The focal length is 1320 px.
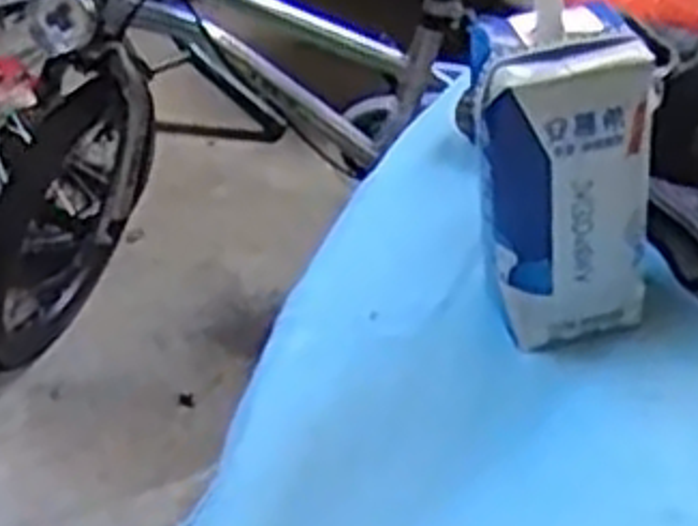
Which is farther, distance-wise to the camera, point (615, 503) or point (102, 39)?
point (102, 39)

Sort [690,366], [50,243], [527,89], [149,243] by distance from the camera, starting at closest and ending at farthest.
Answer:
[527,89]
[690,366]
[50,243]
[149,243]

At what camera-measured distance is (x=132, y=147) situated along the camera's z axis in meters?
1.657

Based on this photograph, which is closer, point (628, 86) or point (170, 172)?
point (628, 86)

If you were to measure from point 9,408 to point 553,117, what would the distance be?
1.498 meters

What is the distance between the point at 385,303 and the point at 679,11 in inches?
7.43

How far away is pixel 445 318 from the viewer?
44.7 cm

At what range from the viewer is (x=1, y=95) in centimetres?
188.8

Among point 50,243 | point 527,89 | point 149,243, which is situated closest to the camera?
point 527,89

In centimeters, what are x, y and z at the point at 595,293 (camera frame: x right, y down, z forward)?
(7.9, 1.0, 41.9)

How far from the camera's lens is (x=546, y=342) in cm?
43.0

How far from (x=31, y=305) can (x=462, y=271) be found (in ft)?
4.673

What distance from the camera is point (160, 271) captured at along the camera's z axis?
2.008m

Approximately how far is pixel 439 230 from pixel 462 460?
0.119 meters

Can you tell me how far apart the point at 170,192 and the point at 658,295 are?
169.8 centimetres

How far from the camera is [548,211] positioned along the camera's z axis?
39.7 centimetres

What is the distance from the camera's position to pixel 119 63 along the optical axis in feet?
4.917

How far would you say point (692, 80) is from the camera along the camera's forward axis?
0.475 meters

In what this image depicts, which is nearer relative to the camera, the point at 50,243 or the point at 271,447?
the point at 271,447

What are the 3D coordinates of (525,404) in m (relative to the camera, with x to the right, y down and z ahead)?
(0.055, 0.044, 0.411)

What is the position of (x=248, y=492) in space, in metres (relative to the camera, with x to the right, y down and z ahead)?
(-0.029, 0.067, 0.389)

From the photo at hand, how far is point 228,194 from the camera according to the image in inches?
80.71

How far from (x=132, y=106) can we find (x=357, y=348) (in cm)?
119.1
